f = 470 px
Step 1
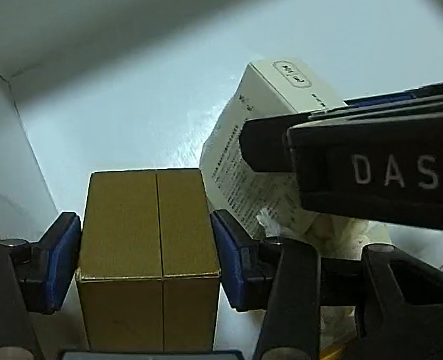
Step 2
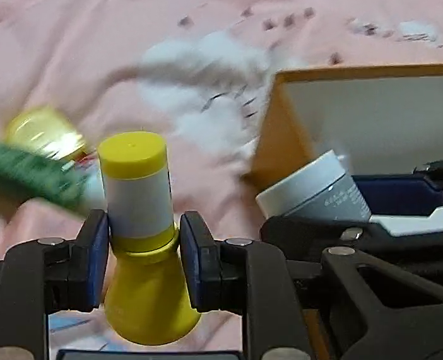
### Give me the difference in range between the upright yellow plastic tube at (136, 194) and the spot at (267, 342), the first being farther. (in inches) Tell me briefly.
2.6 in.

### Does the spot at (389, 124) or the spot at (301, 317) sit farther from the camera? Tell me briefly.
The spot at (389, 124) is deeper.

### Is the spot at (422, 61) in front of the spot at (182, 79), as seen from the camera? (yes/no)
no

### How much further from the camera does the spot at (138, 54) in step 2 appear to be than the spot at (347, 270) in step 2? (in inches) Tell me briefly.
by 11.0 in

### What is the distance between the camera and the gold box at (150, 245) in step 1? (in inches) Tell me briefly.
I'd estimate 5.2 in.

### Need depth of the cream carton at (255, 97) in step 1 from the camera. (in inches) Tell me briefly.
That's 6.2 in.

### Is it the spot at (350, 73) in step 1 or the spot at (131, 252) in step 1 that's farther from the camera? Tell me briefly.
The farther one is the spot at (350, 73) in step 1.

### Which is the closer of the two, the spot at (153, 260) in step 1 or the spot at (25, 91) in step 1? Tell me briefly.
That's the spot at (153, 260) in step 1.

